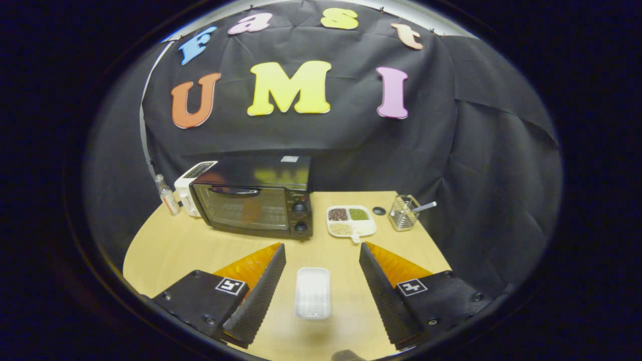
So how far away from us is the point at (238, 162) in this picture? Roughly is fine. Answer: 0.48 m.
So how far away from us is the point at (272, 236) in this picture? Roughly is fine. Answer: 0.44 m.
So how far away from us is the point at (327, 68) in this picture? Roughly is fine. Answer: 0.52 m.
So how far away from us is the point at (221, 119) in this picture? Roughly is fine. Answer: 0.55 m.
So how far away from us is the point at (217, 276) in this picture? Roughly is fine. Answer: 0.06 m.
